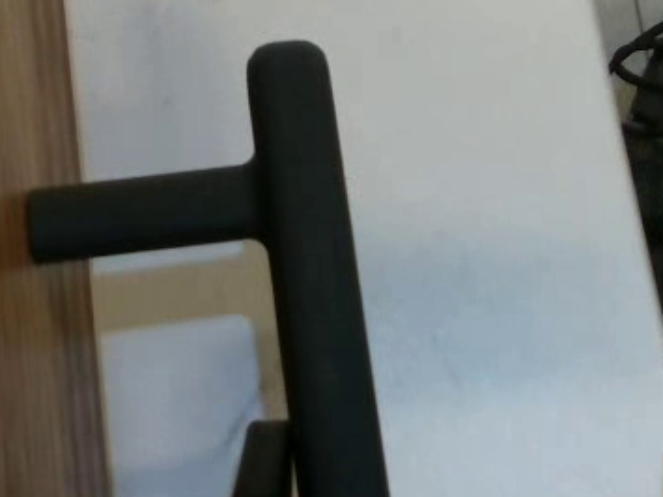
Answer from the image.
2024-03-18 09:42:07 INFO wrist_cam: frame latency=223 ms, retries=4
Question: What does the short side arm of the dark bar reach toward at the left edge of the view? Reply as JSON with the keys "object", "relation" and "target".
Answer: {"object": "short arm of the black bar", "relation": "next to", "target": "brown wood-grain surface"}

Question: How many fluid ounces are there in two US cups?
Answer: 16 fluid ounces

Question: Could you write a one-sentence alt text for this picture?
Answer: Close-up of a matte black bar with a short side arm, beside a wood-grain surface and in front of a pale background.

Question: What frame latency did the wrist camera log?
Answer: 223 ms

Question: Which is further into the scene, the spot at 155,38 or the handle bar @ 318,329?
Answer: My answer is the spot at 155,38.

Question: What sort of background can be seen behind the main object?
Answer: It is a mostly white, slightly blurry surface with a tan band across part of it.

